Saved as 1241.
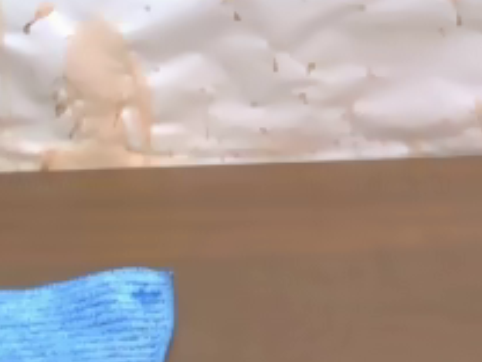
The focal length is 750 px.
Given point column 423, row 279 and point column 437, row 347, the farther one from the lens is point column 423, row 279.
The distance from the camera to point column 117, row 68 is 0.621m.
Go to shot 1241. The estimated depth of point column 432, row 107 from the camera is 0.617m.
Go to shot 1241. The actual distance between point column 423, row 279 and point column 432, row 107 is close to 0.206m.
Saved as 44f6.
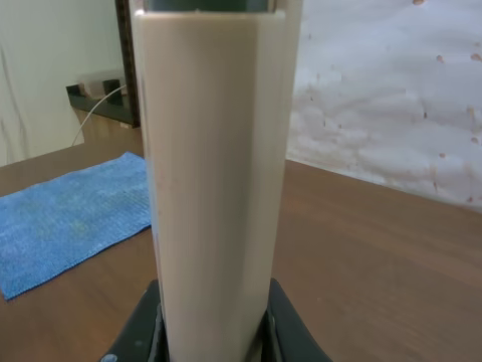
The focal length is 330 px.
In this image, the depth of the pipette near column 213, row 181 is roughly 0.056m.
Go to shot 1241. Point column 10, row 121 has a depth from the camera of 0.641m.
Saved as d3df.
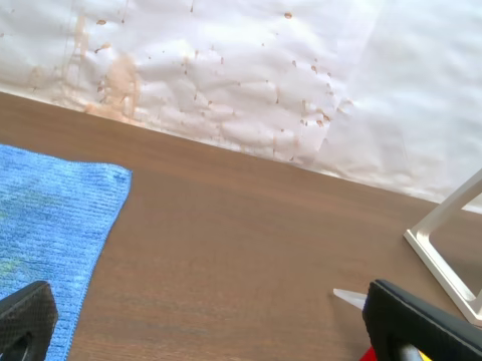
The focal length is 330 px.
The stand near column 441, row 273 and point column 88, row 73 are 0.635m apart.
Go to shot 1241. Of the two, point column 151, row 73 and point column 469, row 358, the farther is point column 151, row 73.
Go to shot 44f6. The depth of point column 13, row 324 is 0.302m.
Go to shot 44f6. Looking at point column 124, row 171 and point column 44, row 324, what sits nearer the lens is point column 44, row 324.
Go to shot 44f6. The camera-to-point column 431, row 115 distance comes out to 0.453m.
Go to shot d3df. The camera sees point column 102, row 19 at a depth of 0.516m.
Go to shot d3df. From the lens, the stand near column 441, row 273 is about 0.479m away.
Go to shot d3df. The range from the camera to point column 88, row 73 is 0.552m.
